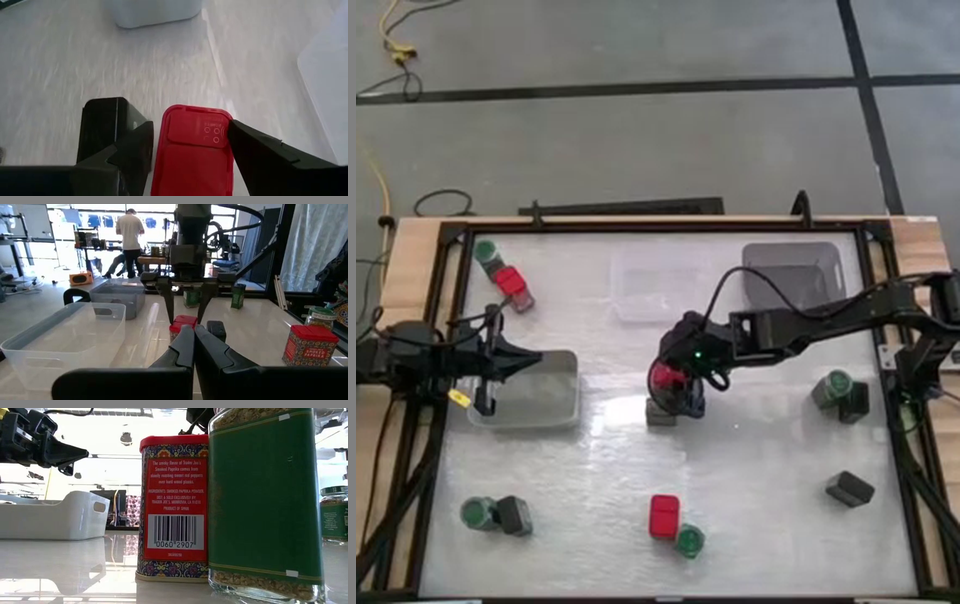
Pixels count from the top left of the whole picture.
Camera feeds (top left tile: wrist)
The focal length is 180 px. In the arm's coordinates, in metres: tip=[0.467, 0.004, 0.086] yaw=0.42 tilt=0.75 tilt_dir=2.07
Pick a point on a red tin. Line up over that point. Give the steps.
Red tin: pixel (194, 152)
Spot straight below the gripper: (193, 129)
Gap right in the image ≈ 0.000 m
Gap up in the image ≈ -0.014 m
Image right, in the arm's axes = (cos(yaw), sin(yaw)) = (cos(0.42), sin(0.42)) = (0.913, 0.408)
Image up, in the arm's axes = (-sin(yaw), cos(yaw)) = (-0.408, 0.913)
Move = gap right * image right + gap up * image up = 0.000 * (0.913, 0.408) + (-0.014) * (-0.408, 0.913) = (0.006, -0.013) m
New position = tip + move = (0.467, 0.004) + (0.006, -0.013) = (0.473, -0.009) m
Length of the move = sqrt(0.006^2 + (-0.013)^2) = 0.014 m
Lined up before moving (within 0.02 m)? 0.014 < 0.02, so yes
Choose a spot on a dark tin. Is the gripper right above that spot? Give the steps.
Dark tin: pixel (106, 128)
Spot straight below the gripper: (193, 129)
Gap right in the image ≈ -0.056 m
Gap up in the image ≈ 0.001 m
Image right, in the arm's axes = (cos(yaw), sin(yaw)) = (cos(0.42), sin(0.42)) = (0.913, 0.408)
Image up, in the arm's axes = (-sin(yaw), cos(yaw)) = (-0.408, 0.913)
Move = gap right * image right + gap up * image up = -0.056 * (0.913, 0.408) + 0.001 * (-0.408, 0.913) = (-0.052, -0.022) m
New position = tip + move = (0.467, 0.004) + (-0.052, -0.022) = (0.415, -0.018) m
Length of the move = sqrt((-0.052)^2 + (-0.022)^2) = 0.056 m
Lined up (within 0.02 m)? 0.056 >= 0.02, so no
